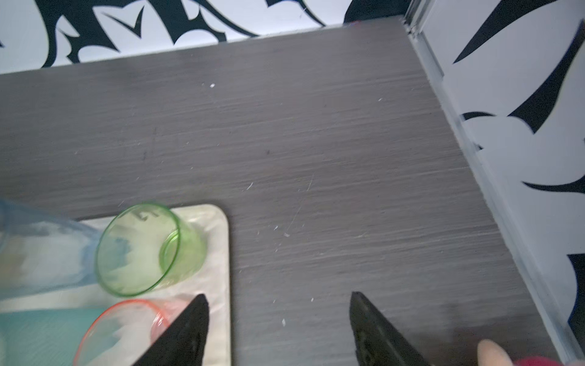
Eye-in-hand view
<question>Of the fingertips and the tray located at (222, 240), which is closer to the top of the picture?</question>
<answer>the tray located at (222, 240)</answer>
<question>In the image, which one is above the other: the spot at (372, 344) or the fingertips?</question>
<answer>the fingertips</answer>
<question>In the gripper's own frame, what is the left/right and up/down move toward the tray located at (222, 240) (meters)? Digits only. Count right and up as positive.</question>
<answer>[-0.090, -0.109]</answer>
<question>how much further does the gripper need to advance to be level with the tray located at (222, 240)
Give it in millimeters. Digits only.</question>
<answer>164</answer>
